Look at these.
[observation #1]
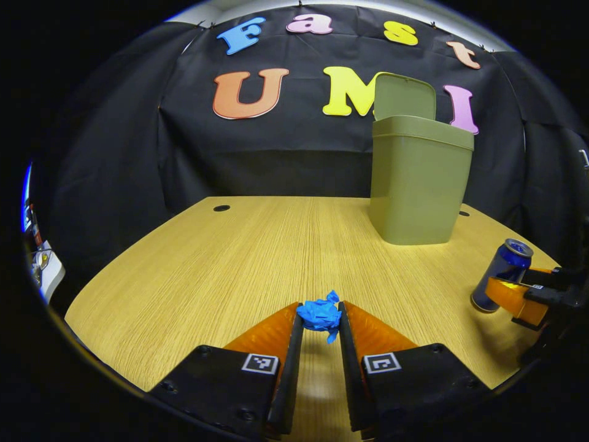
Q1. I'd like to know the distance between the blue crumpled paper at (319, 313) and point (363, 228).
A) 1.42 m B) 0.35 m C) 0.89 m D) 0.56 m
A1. B

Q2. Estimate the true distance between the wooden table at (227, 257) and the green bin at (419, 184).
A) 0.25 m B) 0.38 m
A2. B

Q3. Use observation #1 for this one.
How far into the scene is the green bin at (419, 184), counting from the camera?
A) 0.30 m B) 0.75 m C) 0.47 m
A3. A

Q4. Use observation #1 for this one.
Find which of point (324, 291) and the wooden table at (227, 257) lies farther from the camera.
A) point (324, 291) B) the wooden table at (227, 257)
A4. B

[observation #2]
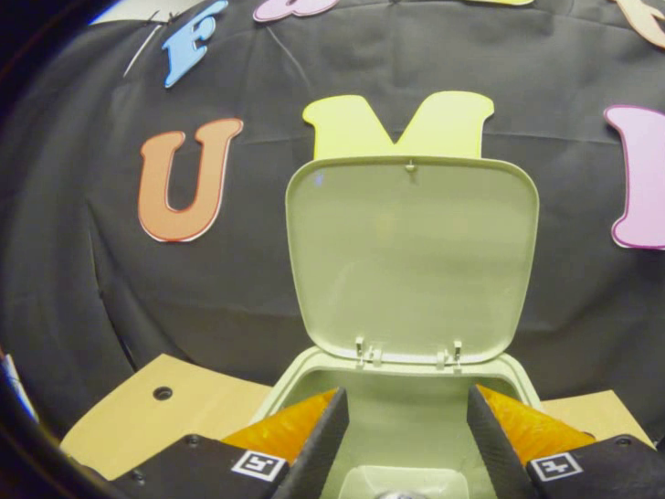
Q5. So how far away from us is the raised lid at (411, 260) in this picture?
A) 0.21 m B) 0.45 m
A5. A

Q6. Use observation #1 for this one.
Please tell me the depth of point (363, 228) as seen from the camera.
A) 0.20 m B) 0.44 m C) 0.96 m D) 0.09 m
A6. B

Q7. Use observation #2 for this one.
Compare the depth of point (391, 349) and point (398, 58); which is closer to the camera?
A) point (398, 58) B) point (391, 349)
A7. B

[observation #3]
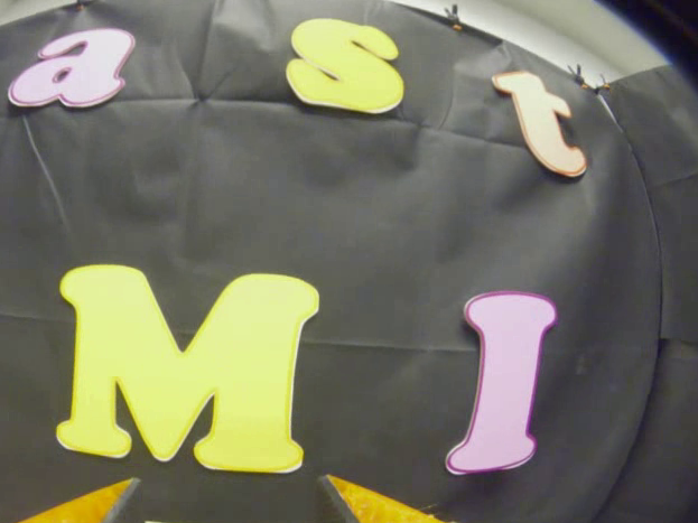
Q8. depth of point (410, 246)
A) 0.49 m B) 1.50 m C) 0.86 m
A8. A

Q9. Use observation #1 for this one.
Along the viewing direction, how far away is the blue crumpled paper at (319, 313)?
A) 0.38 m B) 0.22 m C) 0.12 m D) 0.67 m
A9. C

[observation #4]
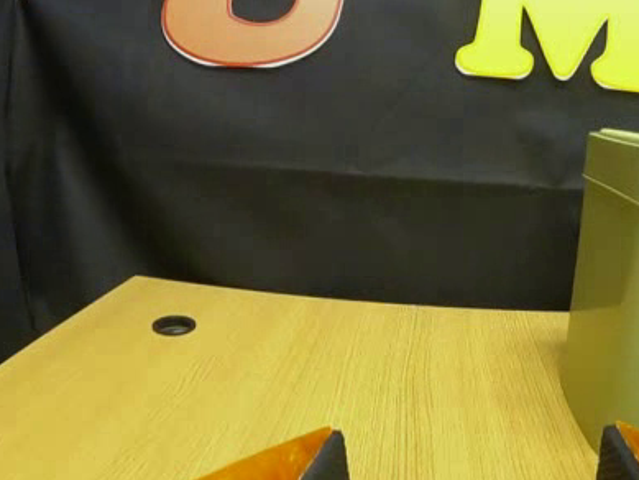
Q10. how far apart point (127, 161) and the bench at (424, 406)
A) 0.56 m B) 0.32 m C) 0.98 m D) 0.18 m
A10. A

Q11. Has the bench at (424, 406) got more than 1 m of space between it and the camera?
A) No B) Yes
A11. A

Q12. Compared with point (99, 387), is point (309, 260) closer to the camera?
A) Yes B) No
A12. B

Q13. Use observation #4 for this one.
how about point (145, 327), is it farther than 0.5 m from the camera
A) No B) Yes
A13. B

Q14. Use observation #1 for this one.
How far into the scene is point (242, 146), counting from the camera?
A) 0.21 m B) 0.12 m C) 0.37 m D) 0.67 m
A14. D

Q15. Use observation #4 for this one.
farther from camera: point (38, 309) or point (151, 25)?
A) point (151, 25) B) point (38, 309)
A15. B

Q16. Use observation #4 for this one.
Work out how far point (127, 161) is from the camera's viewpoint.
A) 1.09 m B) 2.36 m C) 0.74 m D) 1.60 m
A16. C

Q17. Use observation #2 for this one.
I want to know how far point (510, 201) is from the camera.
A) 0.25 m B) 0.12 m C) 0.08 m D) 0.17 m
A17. D

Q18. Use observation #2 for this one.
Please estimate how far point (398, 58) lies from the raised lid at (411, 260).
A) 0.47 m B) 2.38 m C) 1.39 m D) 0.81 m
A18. A

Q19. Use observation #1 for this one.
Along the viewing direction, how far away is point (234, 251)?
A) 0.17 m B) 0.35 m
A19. B

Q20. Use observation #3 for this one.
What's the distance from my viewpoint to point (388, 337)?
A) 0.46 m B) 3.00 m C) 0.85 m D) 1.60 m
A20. A

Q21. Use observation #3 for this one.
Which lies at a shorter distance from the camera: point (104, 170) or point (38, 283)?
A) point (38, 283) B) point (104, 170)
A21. A

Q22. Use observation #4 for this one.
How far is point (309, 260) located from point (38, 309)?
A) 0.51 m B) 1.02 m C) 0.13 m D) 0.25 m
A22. A

